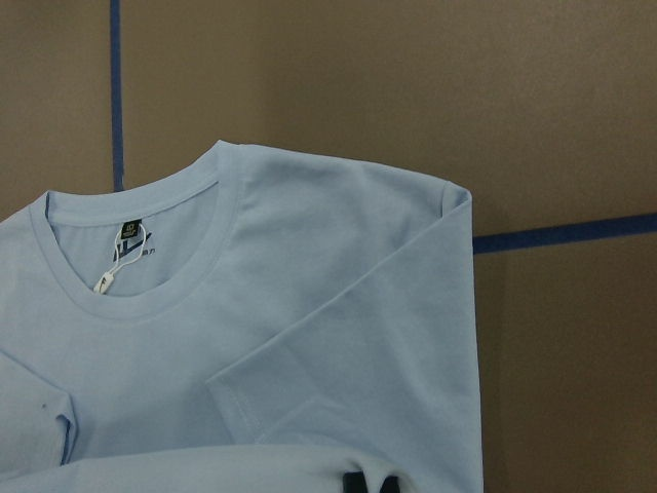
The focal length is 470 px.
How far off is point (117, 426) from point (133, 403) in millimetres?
21

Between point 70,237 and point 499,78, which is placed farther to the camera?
point 70,237

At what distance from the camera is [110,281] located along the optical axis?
35.4 centimetres

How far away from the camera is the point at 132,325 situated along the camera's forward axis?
342 mm

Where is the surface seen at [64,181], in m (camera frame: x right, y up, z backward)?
(-0.216, 0.052, -0.386)

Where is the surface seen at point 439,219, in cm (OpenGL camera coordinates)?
(6.3, 1.5, -27.4)

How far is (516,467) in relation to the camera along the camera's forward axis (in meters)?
0.255

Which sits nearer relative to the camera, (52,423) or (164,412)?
(164,412)

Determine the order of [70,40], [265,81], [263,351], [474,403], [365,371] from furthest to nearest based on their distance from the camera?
[70,40]
[265,81]
[263,351]
[365,371]
[474,403]

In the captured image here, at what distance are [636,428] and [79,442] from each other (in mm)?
356

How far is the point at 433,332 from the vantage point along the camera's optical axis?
276 millimetres

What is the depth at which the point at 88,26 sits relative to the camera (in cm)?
40.1

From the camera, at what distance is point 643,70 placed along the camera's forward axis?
262 millimetres

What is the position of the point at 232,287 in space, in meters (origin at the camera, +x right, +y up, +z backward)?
(-0.066, -0.029, -0.322)

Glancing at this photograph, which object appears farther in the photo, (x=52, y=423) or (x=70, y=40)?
(x=70, y=40)

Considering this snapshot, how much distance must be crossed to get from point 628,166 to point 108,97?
1.221 ft

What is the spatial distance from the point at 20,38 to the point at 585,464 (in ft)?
1.776

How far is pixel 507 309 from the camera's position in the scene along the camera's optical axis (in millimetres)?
267

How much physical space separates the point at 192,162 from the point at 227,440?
0.638 ft

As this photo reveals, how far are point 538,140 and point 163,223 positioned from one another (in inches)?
10.11

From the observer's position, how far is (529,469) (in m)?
0.253

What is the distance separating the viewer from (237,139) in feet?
1.113

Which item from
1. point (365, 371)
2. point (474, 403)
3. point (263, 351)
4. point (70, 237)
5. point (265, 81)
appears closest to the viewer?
point (474, 403)
